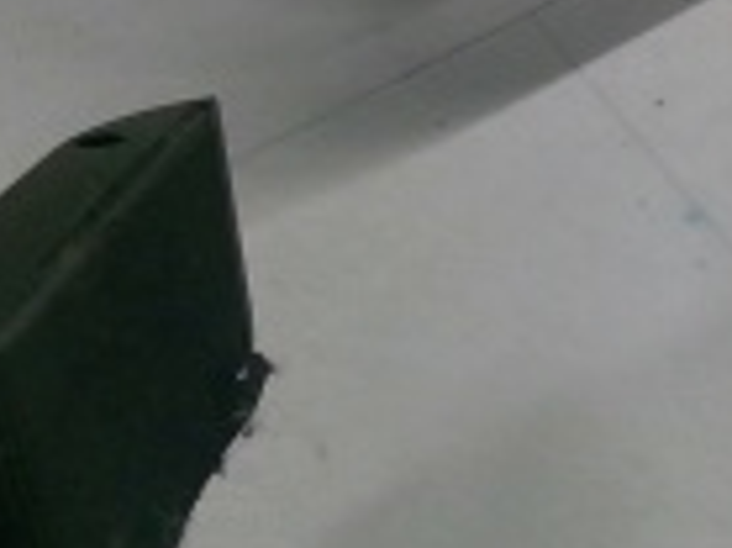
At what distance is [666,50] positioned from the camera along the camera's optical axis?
6.75 inches

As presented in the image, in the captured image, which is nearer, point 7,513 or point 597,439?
point 7,513

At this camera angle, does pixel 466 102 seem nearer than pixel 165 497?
No

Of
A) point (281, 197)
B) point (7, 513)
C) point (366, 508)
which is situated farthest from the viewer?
point (281, 197)

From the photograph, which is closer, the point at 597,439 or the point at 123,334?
the point at 123,334

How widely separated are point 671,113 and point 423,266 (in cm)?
4.4

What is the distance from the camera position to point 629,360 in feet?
0.48

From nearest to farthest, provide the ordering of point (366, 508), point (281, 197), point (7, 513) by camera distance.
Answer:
point (7, 513)
point (366, 508)
point (281, 197)

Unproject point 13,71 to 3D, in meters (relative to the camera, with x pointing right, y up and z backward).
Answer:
(-0.049, 0.029, -0.180)

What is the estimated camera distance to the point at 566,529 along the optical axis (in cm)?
13.8

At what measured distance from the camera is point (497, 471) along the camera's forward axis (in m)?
0.14

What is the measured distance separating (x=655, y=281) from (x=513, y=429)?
2.9cm

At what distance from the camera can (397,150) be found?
0.548ft

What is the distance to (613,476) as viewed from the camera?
5.54 inches

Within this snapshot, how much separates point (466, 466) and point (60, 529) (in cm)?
7.5

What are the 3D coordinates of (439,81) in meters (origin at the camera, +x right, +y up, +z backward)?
(0.011, 0.029, -0.172)

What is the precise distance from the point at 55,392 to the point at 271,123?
0.327 feet

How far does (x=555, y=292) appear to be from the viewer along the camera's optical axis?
154 millimetres

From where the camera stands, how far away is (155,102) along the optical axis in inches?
6.89

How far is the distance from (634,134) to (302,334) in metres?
0.06

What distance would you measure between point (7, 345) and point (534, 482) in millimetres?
84

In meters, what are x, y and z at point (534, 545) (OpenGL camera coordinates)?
(0.020, -0.033, -0.138)

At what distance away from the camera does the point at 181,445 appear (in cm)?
9.1
